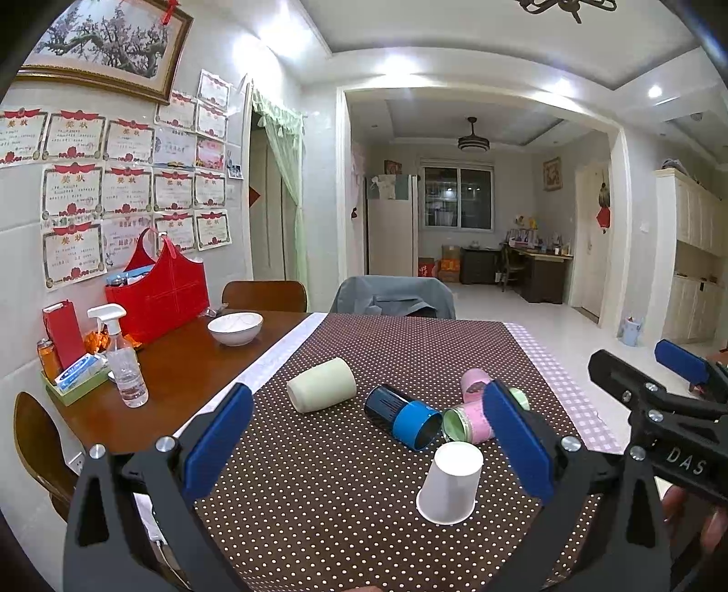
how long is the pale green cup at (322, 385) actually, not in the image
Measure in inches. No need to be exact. 5
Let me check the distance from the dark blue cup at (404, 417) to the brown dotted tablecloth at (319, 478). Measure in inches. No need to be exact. 6
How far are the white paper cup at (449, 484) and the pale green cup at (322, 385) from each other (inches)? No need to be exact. 11
